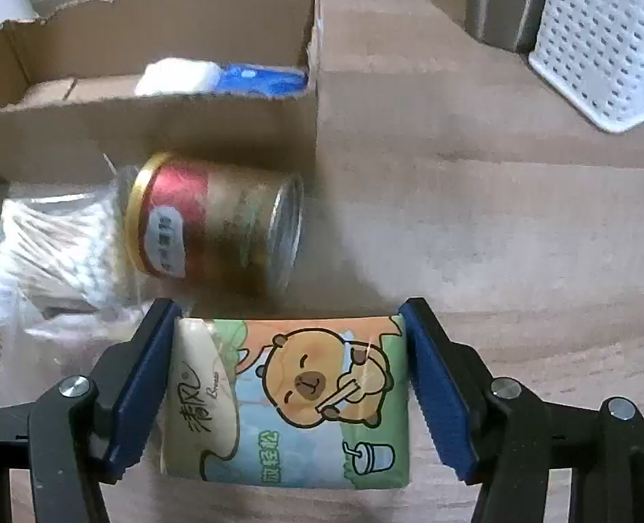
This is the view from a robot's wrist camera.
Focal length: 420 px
I want to know how far the point at (x=392, y=277) is from the camera.
A: 0.112 meters
B: 0.341 meters
C: 0.195 meters
D: 0.064 meters
C
What is the distance between the camera and the point at (x=18, y=135)?
A: 0.177 meters
B: 0.374 meters
C: 0.793 meters
A
Give the depth of the point at (x=422, y=500) relative to the camera.
A: 0.087 meters
B: 0.145 meters
B
Can you tell me which is farther away, the point at (x=27, y=98) or the point at (x=36, y=210)?
A: the point at (x=36, y=210)
B: the point at (x=27, y=98)
B
